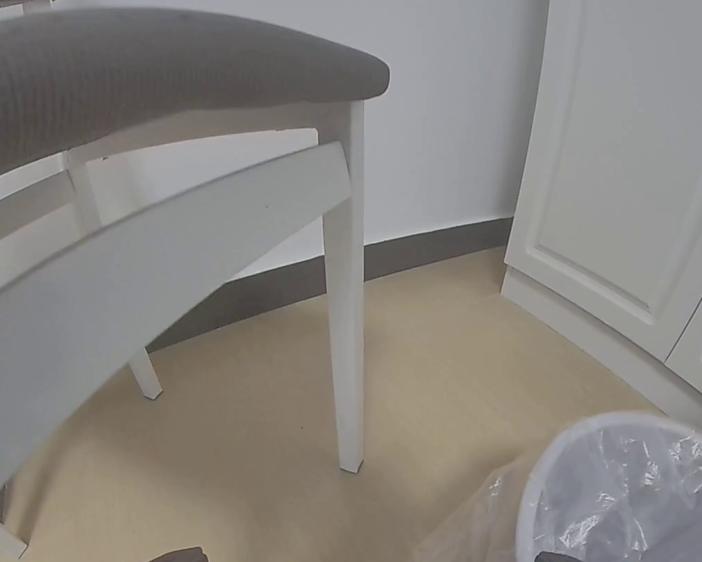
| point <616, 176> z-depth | 20.7in. |
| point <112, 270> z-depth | 3.4in. |
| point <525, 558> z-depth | 5.1in. |
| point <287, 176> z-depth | 7.0in. |
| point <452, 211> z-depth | 36.8in. |
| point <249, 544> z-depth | 13.1in. |
